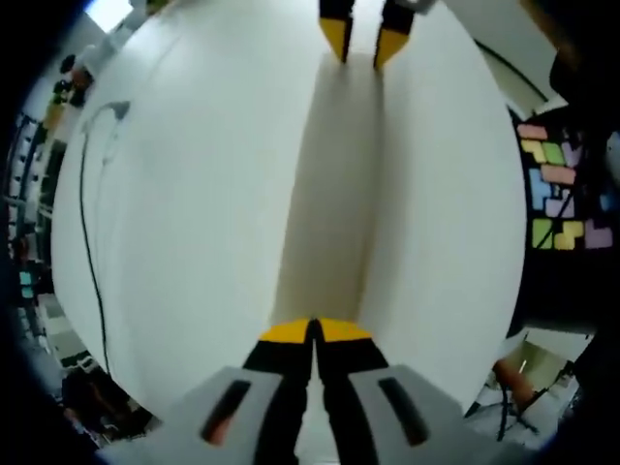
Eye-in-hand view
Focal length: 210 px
**Please tell me the depth of the surface at (330, 208) as seen from the camera. Report lengths in inches.**
Approx. 4.9 in

**The surface at (258, 281) — depth? Report lengths in inches.**
Approx. 5.9 in

**Let me know the depth of the surface at (451, 372). Report lengths in inches.**
Approx. 5.2 in

**dist the surface at (330, 208) to the surface at (240, 170)? Report lengths in inches.**
Approx. 3.4 in

**Give me the depth of the surface at (445, 122). Report lengths in inches.**
Approx. 5.8 in

**depth of the surface at (240, 170)
Report lengths in inches.**
Approx. 6.1 in

